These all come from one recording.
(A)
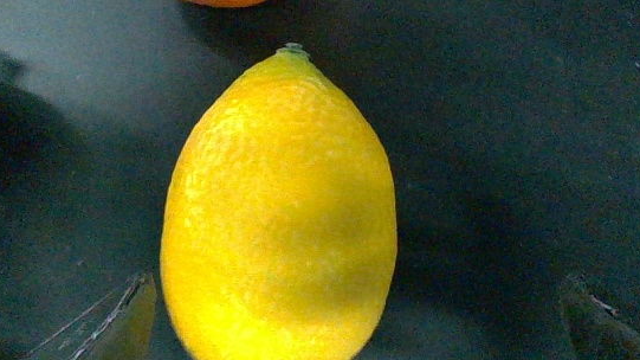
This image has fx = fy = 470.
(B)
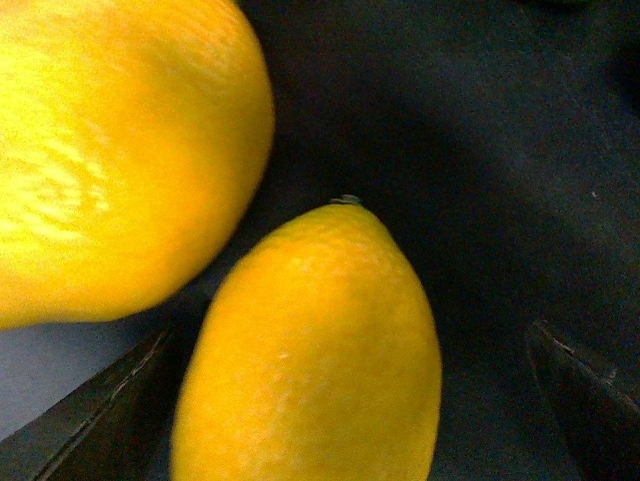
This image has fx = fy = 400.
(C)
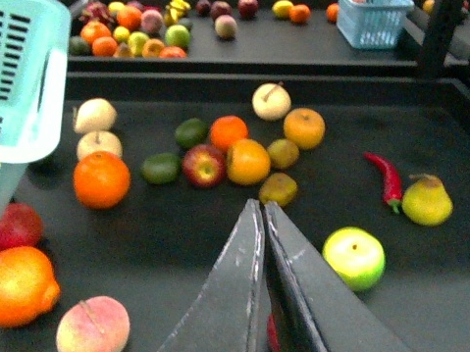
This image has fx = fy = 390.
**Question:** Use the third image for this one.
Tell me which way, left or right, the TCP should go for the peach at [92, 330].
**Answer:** Left.

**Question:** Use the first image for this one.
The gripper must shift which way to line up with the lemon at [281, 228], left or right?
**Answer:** Left.

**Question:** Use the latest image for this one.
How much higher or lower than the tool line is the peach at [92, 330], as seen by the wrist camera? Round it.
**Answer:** Down 14 in.

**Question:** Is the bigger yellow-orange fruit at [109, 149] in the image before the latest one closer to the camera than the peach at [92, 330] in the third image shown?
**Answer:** Yes.

